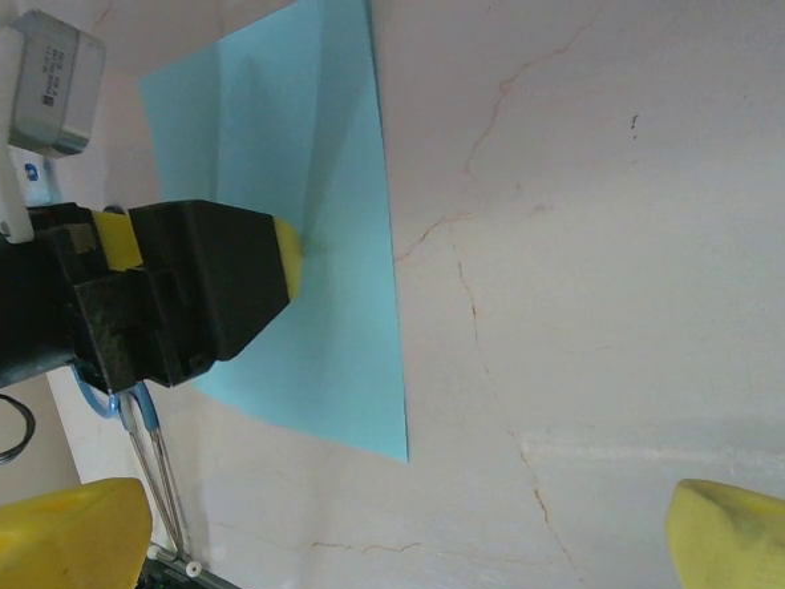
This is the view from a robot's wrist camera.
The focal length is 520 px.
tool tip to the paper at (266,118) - 20.8 cm
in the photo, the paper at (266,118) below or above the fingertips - above
